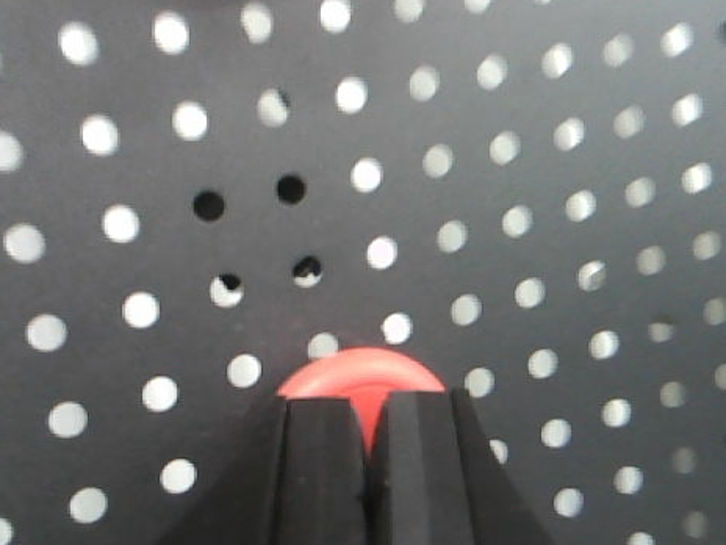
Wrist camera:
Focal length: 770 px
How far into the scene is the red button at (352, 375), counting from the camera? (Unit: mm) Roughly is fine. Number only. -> 134
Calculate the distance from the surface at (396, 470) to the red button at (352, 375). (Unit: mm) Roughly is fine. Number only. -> 43
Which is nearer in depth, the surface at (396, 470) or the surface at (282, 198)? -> surface at (396, 470)
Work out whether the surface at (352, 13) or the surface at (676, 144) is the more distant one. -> surface at (676, 144)
